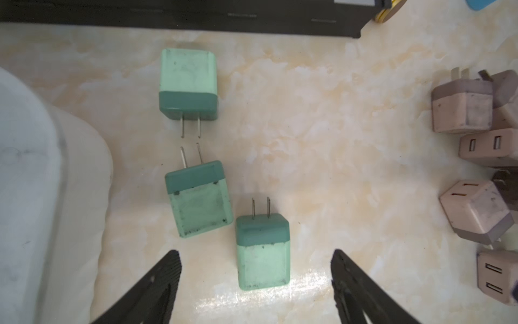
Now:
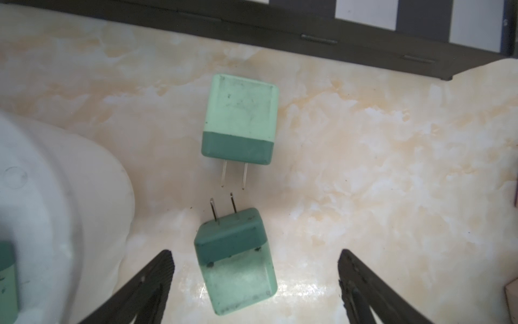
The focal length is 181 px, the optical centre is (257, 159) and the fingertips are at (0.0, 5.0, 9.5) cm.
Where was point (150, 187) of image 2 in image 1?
[126, 151]
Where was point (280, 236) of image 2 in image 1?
[241, 178]
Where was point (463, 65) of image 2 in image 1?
[359, 21]
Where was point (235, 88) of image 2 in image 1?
[178, 56]
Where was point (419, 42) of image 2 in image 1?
[315, 6]
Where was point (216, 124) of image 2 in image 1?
[167, 85]
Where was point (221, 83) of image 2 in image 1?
[167, 54]
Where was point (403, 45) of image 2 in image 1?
[306, 10]
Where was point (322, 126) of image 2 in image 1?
[262, 85]
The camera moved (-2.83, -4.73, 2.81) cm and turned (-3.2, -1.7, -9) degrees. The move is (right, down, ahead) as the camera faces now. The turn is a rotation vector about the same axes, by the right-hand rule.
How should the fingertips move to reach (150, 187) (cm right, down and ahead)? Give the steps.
Same point in image 1: (126, 151)
Lens distortion: small
With the camera's turn undone = (126, 151) rotated by (3.2, 1.7, 9) degrees = (137, 121)
Shift in y = 121 - 187 = -66 px
Pixels from centre = 121 - 159 = -38 px
Depth = (focal length * move down - pixels from centre * move ahead) / shift = (181 * (-4.73) - (-38) * 2.81) / (-66) = (-856.13 - (-106.78)) / (-66) = -749.35 / (-66) = 11.4 cm
Right of the camera ~ -6.7 cm
Down from the camera ~ 1.6 cm
Offset = (right, down, depth) - fingertips = (-6.7, 1.6, 11.4) - (0.0, 5.0, 9.5) = (-6.7, -3.4, 1.9) cm
Is that point where the fingertips would close? no
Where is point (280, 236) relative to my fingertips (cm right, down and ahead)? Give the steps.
Same point in image 1: (241, 178)
Lens distortion: small
With the camera's turn undone = (241, 178) rotated by (3.2, 1.7, 9) degrees = (244, 166)
Shift in y = 166 - 236 = -70 px
Pixels from centre = 166 - 159 = 7 px
Depth = (focal length * move down - pixels from centre * move ahead) / shift = (181 * (-4.73) - 7 * 2.81) / (-70) = (-856.13 - 19.67) / (-70) = -875.8 / (-70) = 12.5 cm
Right of the camera ~ 1.6 cm
Down from the camera ~ 5.0 cm
Offset = (right, down, depth) - fingertips = (1.6, 5.0, 12.5) - (0.0, 5.0, 9.5) = (1.6, 0.0, 3.0) cm
Is that point where the fingertips would close? no
